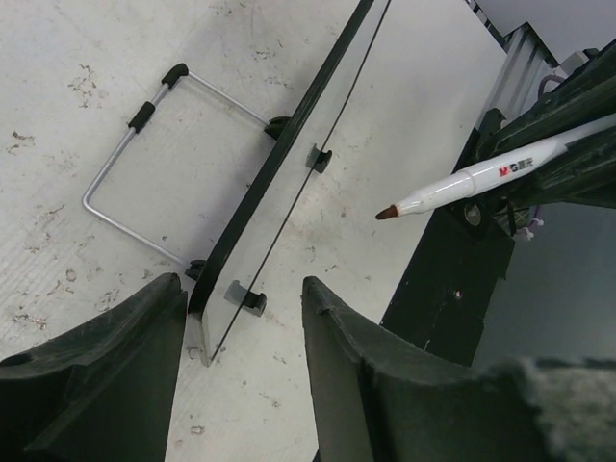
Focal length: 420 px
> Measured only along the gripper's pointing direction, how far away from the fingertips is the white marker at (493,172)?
2.4 cm
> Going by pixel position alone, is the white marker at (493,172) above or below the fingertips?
Above
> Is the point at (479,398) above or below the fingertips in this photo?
Below
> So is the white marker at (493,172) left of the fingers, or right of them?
Right
